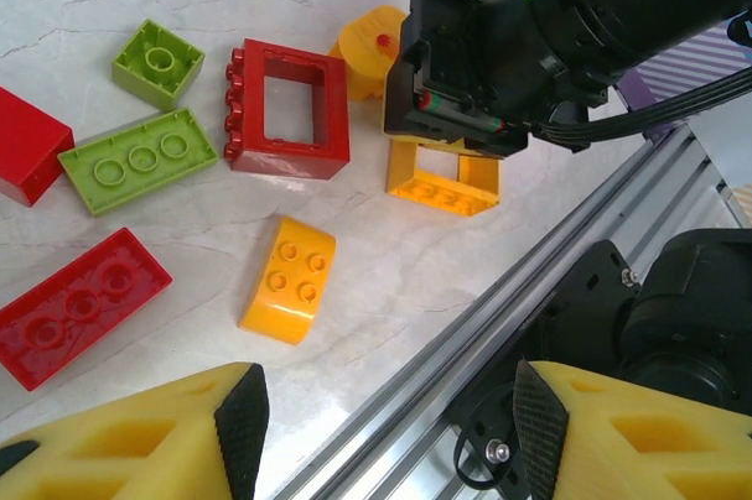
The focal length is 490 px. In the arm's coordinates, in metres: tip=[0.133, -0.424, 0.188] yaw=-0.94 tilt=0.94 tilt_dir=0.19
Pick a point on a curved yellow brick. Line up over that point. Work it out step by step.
Curved yellow brick: pixel (290, 279)
Spot straight below the gripper: (213, 390)
Offset right in the picture ≈ 0.028 m
Offset up in the picture ≈ 0.052 m
Picture right, in the arm's axes = (cos(yaw), sin(yaw)) = (cos(-0.94), sin(-0.94)) = (0.590, -0.808)
Picture up, in the arm's axes = (-sin(yaw), cos(yaw)) = (0.808, 0.590)
Move = offset right · picture right + offset up · picture up = 0.028 · (0.590, -0.808) + 0.052 · (0.808, 0.590) = (0.059, 0.008) m
Goal = tip + move = (0.133, -0.424) + (0.059, 0.008) = (0.192, -0.416) m
Distance to move = √(0.059² + 0.008²) = 0.060 m
Lined up already (within 0.02 m)? 0.060 ≥ 0.02, so no
